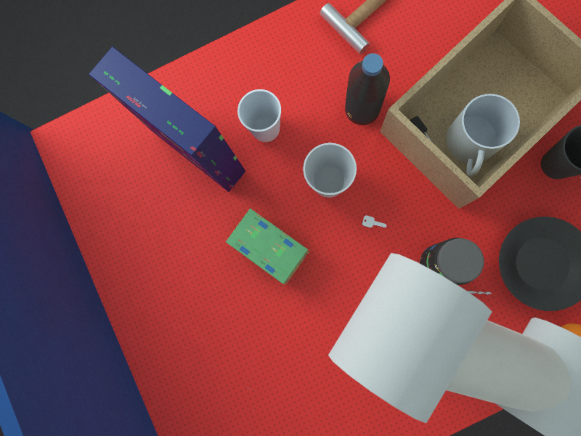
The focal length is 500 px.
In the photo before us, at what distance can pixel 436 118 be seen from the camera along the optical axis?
0.923 metres

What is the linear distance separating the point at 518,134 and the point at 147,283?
726mm

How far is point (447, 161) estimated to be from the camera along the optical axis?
793 millimetres

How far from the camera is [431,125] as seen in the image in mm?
922

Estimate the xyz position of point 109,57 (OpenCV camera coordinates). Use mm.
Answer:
(-249, -220, 691)

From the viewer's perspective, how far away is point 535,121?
0.910 meters

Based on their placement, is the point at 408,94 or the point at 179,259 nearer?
the point at 408,94

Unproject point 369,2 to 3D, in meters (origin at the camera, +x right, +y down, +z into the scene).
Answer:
(0.147, -0.401, 0.937)

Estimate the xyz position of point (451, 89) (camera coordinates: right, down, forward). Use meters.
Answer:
(0.297, -0.238, 0.928)

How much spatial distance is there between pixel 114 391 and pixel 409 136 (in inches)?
24.92

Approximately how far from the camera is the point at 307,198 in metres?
0.921

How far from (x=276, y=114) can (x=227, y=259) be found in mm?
276

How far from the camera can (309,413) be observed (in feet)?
2.860

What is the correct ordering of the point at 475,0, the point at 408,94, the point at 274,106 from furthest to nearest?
the point at 475,0 > the point at 274,106 > the point at 408,94

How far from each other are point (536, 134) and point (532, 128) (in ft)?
0.439

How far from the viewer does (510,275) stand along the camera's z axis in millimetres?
868

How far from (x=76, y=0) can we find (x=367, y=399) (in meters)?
1.835

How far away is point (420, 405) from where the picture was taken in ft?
1.076

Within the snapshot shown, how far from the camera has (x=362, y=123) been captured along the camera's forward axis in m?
0.921

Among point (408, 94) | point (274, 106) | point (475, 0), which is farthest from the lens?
point (475, 0)

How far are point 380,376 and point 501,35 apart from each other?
0.823m
